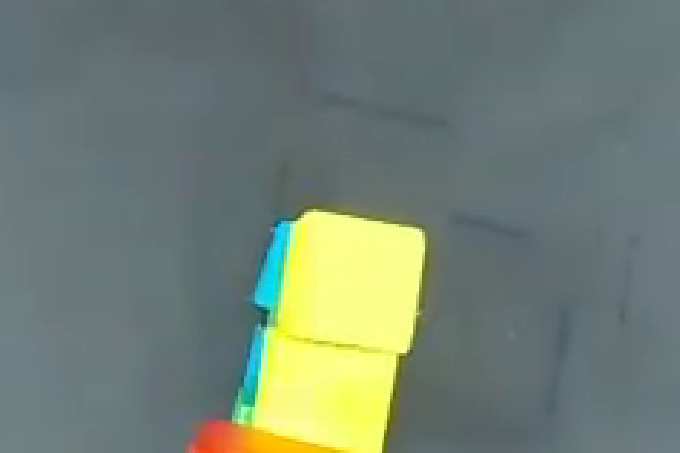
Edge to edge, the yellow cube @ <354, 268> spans 1.3 inches.
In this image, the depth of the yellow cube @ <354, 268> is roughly 5.5 inches.
